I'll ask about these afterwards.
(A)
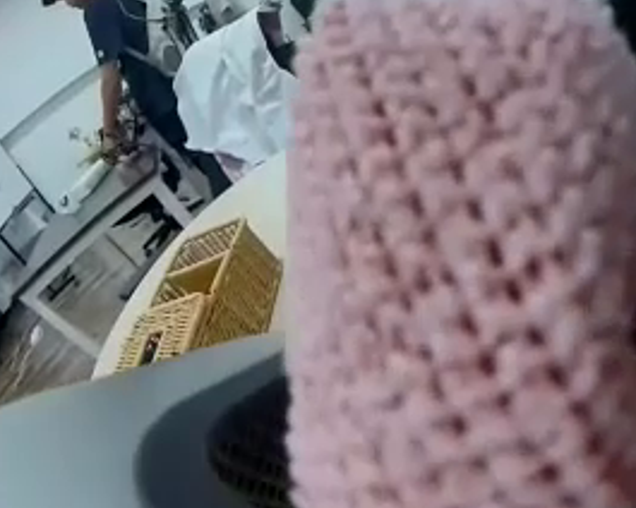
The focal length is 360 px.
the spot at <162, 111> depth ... 168 cm
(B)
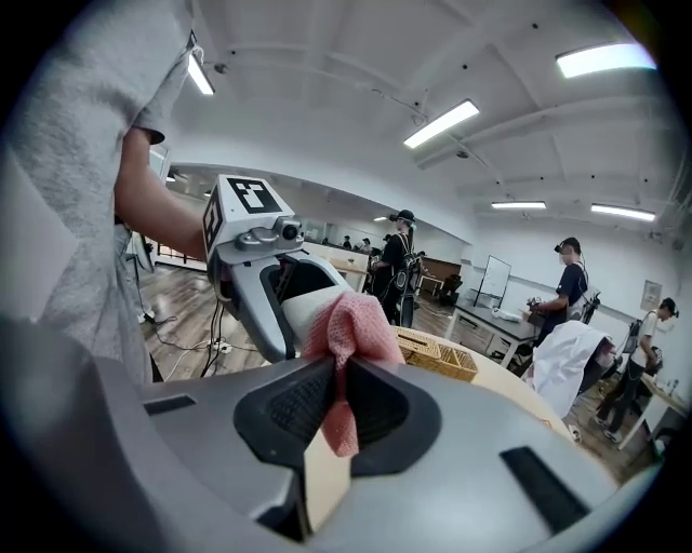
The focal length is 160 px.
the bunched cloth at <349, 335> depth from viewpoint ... 10 cm
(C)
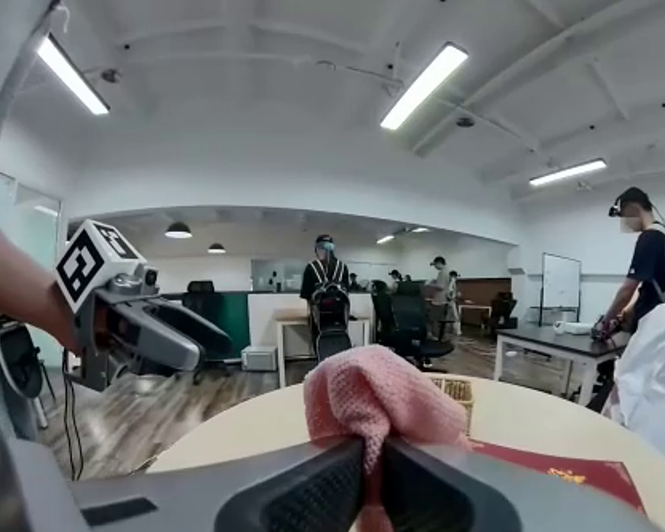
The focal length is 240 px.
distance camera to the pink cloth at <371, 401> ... 9 cm
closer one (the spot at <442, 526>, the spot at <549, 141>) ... the spot at <442, 526>
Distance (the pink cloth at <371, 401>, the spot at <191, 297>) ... 355 cm
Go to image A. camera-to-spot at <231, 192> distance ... 88 cm
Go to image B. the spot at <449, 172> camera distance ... 321 cm
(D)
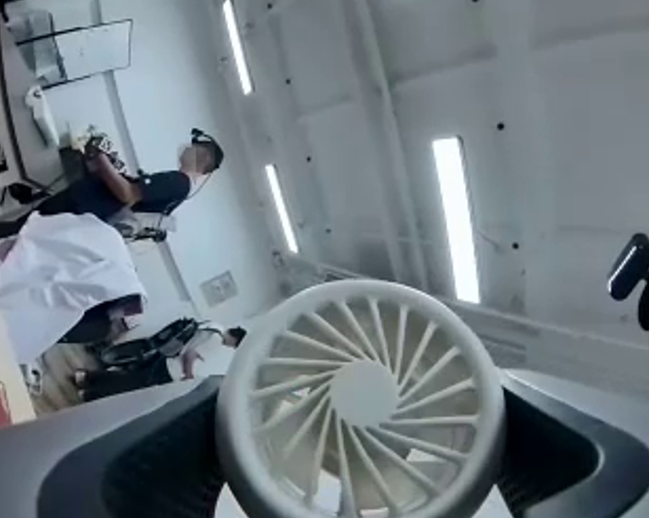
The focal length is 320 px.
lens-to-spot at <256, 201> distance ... 514 cm
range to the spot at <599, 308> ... 222 cm
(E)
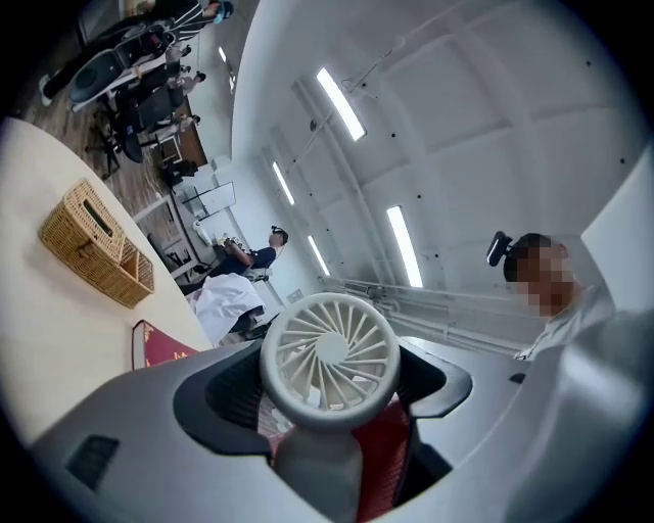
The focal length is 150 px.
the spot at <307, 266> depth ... 532 cm
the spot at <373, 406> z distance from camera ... 6 cm
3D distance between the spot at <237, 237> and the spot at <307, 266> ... 244 cm
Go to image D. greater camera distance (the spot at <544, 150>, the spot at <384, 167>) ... the spot at <384, 167>
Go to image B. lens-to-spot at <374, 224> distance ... 506 cm
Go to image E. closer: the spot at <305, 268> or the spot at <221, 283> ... the spot at <221, 283>
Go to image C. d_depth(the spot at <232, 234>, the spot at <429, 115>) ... 180 cm
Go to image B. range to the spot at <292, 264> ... 18 cm
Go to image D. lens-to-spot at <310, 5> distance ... 295 cm
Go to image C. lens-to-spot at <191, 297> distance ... 308 cm
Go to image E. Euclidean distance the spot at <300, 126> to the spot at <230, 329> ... 420 cm
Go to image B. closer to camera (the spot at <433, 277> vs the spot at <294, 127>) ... the spot at <294, 127>
